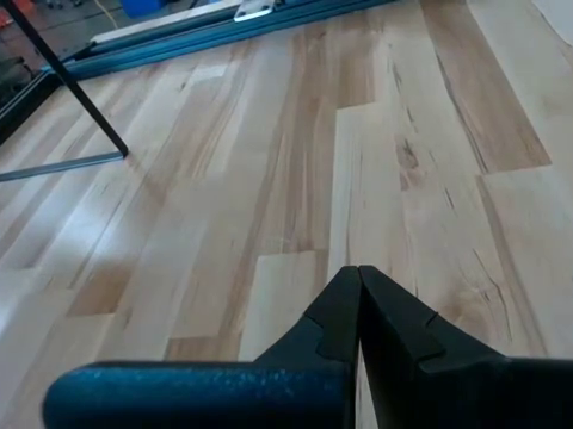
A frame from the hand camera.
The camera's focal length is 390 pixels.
The depth at the point at <442, 94> is 289 mm.
Of the point at <283, 113> and the point at <458, 311>, the camera is farther from the point at <283, 113>.
Of the two, the point at <470, 101> and the point at <426, 249>, the one nearest the camera is the point at <426, 249>.
The distance from the camera to the point at <88, 22> minus the distance to the point at <312, 89> comes out to 3733 mm.
The distance of the point at <426, 249> from the point at <458, 311> is about 39 mm.
Measured point to point, the point at <470, 101> and the point at <312, 89> are 143 mm apart.
